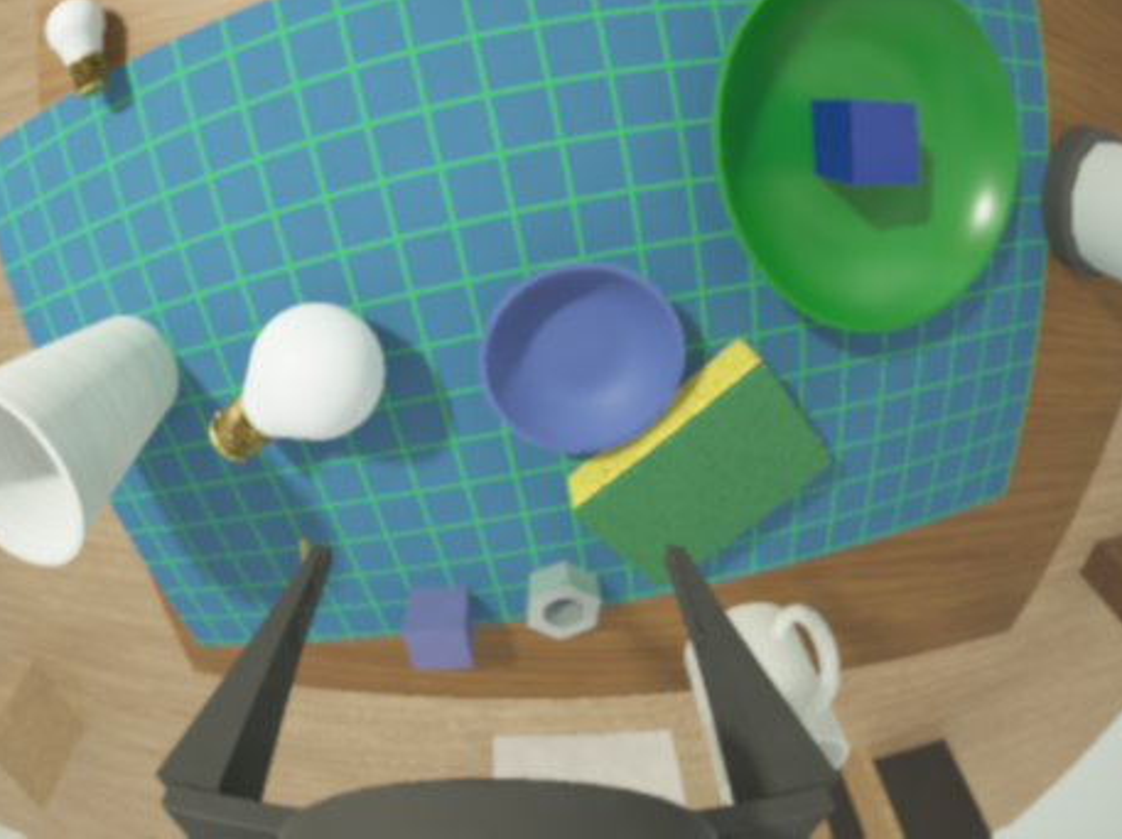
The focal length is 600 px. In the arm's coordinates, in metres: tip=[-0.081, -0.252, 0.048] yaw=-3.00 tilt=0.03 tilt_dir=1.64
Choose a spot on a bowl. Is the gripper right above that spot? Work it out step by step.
Bowl: pixel (580, 356)
Going straight down, the gripper lands at: (499, 400)
Error right in the picture ≈ 0.037 m
Error up in the picture ≈ 0.013 m
Picture right, in the arm's axes = (cos(yaw), sin(yaw)) = (cos(-3.00), sin(-3.00)) = (-0.990, -0.141)
Picture up, in the arm's axes = (-sin(yaw), cos(yaw)) = (0.141, -0.990)
Move = error right × picture right + error up × picture up = 0.037 × (-0.990, -0.141) + 0.013 × (0.141, -0.990) = (-0.035, -0.018) m
Target = tip + move = (-0.081, -0.252) + (-0.035, -0.018) = (-0.116, -0.270) m
Length of the move = √((-0.035)² + (-0.018)²) = 0.039 m
Lined up (within 0.02 m)? 0.039 ≥ 0.02, so no
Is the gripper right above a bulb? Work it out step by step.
Bulb: pixel (303, 381)
Going straight down, the gripper lands at: (499, 400)
Error right in the picture ≈ -0.073 m
Error up in the picture ≈ 0.024 m
Picture right, in the arm's axes = (cos(yaw), sin(yaw)) = (cos(-3.00), sin(-3.00)) = (-0.990, -0.141)
Picture up, in the arm's axes = (-sin(yaw), cos(yaw)) = (0.141, -0.990)
Move = error right × picture right + error up × picture up = -0.073 × (-0.990, -0.141) + 0.024 × (0.141, -0.990) = (0.076, -0.013) m
Target = tip + move = (-0.081, -0.252) + (0.076, -0.013) = (-0.005, -0.265) m
Length of the move = √(0.076² + (-0.013)²) = 0.077 m
Lined up (within 0.02 m)? 0.077 ≥ 0.02, so no
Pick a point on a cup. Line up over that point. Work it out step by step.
Cup: pixel (79, 423)
Going straight down, the gripper lands at: (499, 400)
Error right in the picture ≈ -0.157 m
Error up in the picture ≈ 0.022 m (as if seen from straight overhead; perspective puts the point's pixel below the landing spot)
Picture right, in the arm's axes = (cos(yaw), sin(yaw)) = (cos(-3.00), sin(-3.00)) = (-0.990, -0.141)
Picture up, in the arm's axes = (-sin(yaw), cos(yaw)) = (0.141, -0.990)
Move = error right × picture right + error up × picture up = -0.157 × (-0.990, -0.141) + 0.022 × (0.141, -0.990) = (0.159, 0.000) m
Target = tip + move = (-0.081, -0.252) + (0.159, 0.000) = (0.078, -0.252) m
Length of the move = √(0.159² + 0.000²) = 0.159 m
Already lined up (within 0.02 m)? 0.159 ≥ 0.02, so no
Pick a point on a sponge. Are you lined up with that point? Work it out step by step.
Sponge: pixel (700, 467)
Going straight down, the gripper lands at: (499, 400)
Error right in the picture ≈ 0.092 m
Error up in the picture ≈ -0.028 m
Picture right, in the arm's axes = (cos(yaw), sin(yaw)) = (cos(-3.00), sin(-3.00)) = (-0.990, -0.141)
Picture up, in the arm's axes = (-sin(yaw), cos(yaw)) = (0.141, -0.990)
Move = error right × picture right + error up × picture up = 0.092 × (-0.990, -0.141) + (-0.028) × (0.141, -0.990) = (-0.095, 0.015) m
Target = tip + move = (-0.081, -0.252) + (-0.095, 0.015) = (-0.176, -0.237) m
Length of the move = √((-0.095)² + 0.015²) = 0.096 m
Lined up (within 0.02 m)? 0.096 ≥ 0.02, so no
